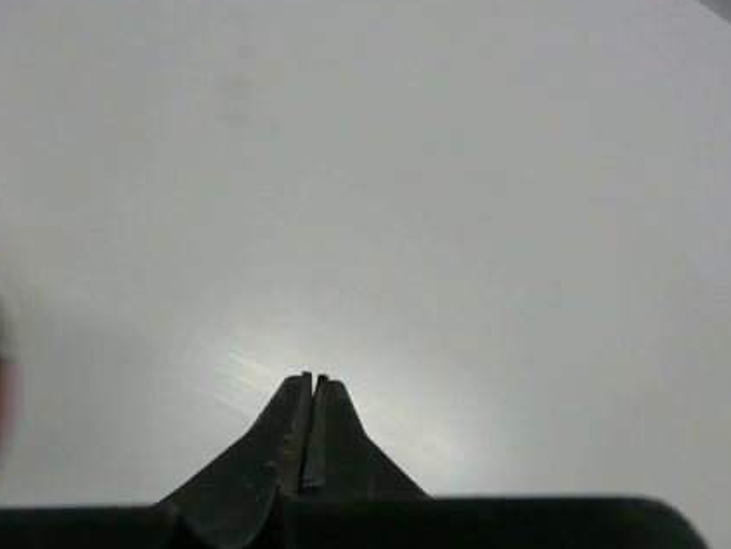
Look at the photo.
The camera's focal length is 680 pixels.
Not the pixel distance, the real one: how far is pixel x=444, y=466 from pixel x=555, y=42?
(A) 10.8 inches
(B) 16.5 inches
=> A
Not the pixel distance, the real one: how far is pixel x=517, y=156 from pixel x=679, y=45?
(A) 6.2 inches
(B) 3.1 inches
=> A
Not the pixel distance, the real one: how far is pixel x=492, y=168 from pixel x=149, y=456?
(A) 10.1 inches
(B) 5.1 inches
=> A
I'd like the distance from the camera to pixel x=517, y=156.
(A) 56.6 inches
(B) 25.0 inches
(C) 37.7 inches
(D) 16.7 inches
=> D
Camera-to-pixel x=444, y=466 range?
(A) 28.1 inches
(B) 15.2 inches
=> B
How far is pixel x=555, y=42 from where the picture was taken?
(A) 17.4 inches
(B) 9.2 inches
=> A
